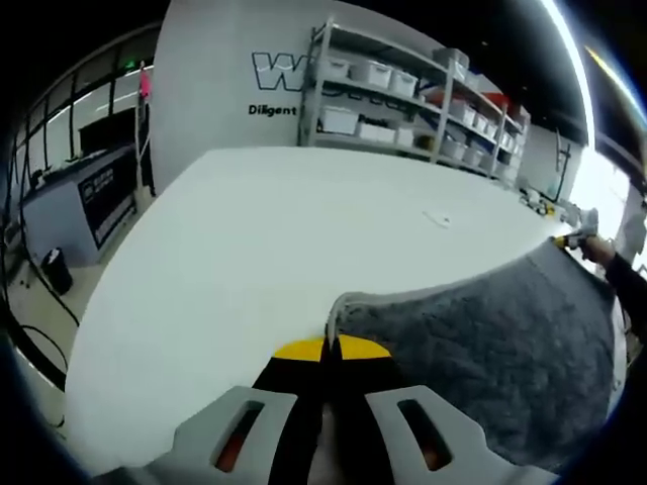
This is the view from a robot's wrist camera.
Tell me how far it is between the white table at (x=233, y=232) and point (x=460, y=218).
0.370 meters

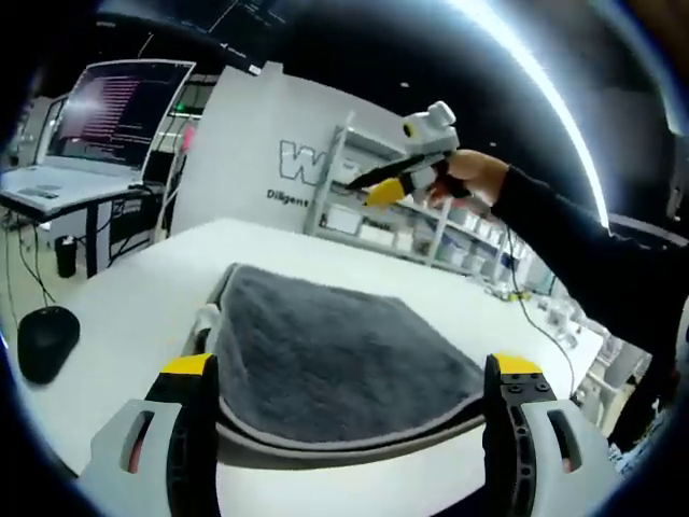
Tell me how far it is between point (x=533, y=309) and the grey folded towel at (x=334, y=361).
1.387 meters

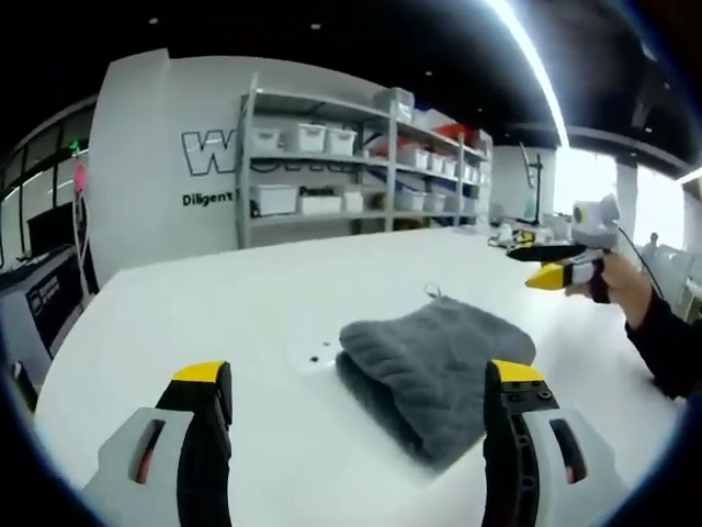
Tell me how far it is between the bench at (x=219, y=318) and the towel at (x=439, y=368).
0.333 meters

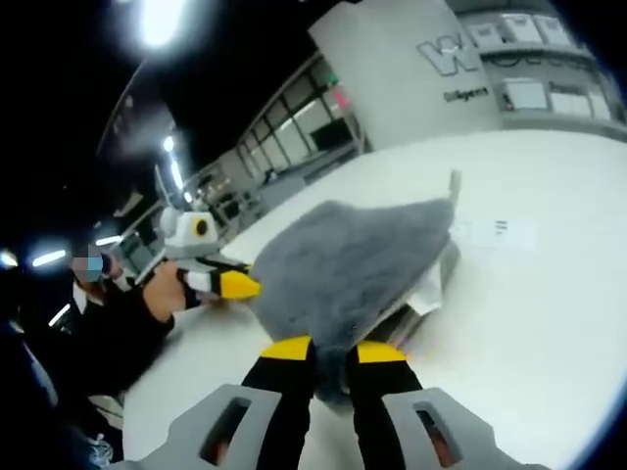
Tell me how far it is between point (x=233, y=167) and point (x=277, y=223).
5.648 meters

